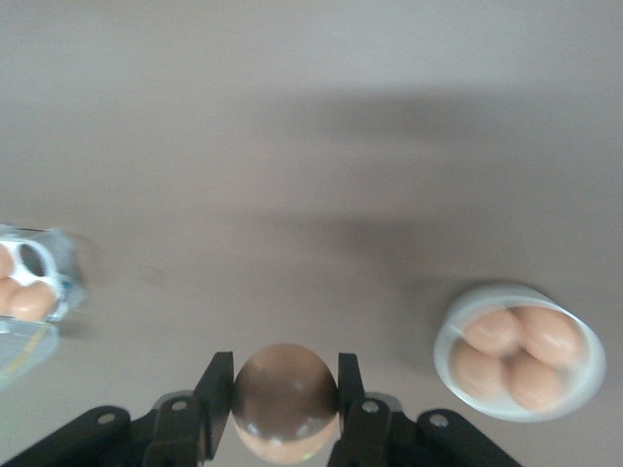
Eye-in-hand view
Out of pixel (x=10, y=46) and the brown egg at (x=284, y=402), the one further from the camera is pixel (x=10, y=46).
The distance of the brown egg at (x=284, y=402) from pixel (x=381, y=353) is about 27.1 cm.
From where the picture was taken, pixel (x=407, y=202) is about 32.7 cm away.
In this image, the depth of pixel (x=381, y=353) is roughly 39.1 cm.
